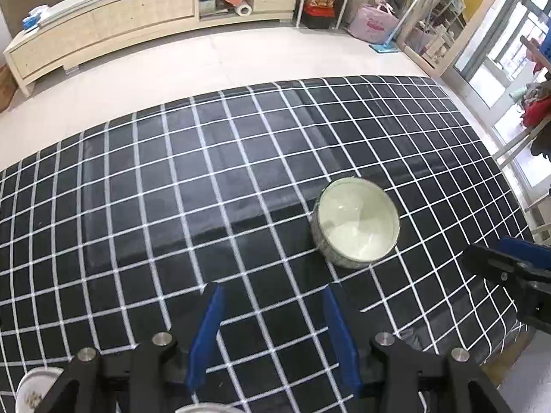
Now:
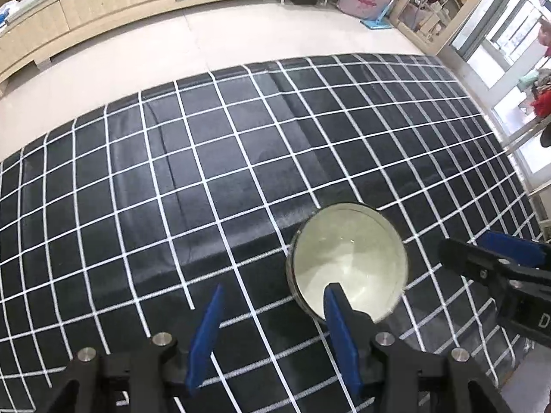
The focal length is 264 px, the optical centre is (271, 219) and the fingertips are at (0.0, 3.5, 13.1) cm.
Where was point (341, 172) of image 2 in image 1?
[350, 164]
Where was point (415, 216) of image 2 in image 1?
[409, 198]
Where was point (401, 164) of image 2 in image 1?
[397, 161]
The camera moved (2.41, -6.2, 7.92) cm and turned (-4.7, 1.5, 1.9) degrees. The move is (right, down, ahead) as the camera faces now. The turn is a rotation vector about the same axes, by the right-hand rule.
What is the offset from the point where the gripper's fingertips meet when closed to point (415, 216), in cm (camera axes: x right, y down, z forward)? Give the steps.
Match in image 1: (409, 198)
Lens distortion: large, but it mostly cancels out here
Corrected for the turn = (409, 198) rotated by (4.7, -1.5, -1.9) degrees = (401, 172)
Parallax in y = 172 − 216 = -44 px
Pixels from centre = 172 − 219 = -47 px
Depth = (focal length × move down − pixels from centre × move ahead) ÷ parallax = (264 × (-6.2) − (-47) × 7.92) ÷ (-44) = (-1636.8 − (-372.24)) ÷ (-44) = -1264.56 ÷ (-44) = 28.7 cm
Right of the camera ≈ 17.5 cm
Down from the camera ≈ -0.4 cm
From the fingertips = (right, down, depth) − fingertips = (17.5, -0.4, 28.7) − (0.0, 3.5, 13.1) = (17.5, -3.9, 15.6) cm
Between the fingers? no
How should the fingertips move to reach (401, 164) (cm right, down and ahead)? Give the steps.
Match in image 1: (397, 161)
Lens distortion: too large to triangulate
Estimated depth ≈ 30.7 cm
Right of the camera ≈ 16.8 cm
Down from the camera ≈ -7.1 cm
From the fingertips = (right, down, depth) − fingertips = (16.8, -7.1, 30.7) − (0.0, 3.5, 13.1) = (16.8, -10.6, 17.6) cm
Between the fingers? no
